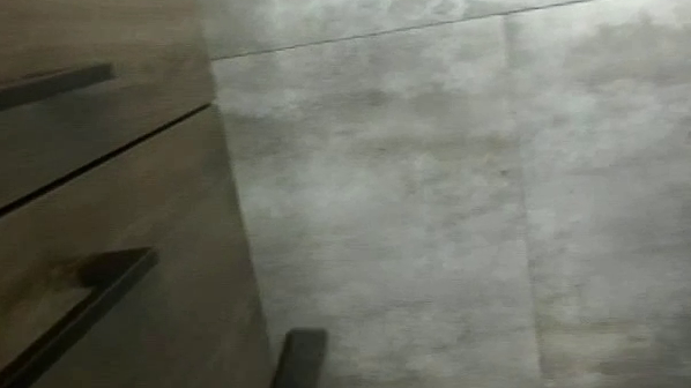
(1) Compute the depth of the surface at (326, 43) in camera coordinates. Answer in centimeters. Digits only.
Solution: 79.4
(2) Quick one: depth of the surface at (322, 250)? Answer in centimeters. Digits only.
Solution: 84.2
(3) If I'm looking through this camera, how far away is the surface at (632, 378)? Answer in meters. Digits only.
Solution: 0.851
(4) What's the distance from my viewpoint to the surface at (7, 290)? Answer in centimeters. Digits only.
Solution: 40.5
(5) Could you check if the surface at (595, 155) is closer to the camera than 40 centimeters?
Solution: No.
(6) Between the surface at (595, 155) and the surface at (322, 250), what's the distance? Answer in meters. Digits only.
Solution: 0.277
